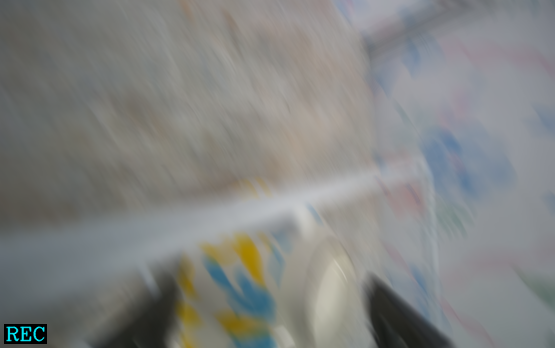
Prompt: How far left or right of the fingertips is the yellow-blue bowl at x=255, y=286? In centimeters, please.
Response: 0.7 cm to the left

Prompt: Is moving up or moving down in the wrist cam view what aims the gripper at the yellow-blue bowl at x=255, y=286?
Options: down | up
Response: up

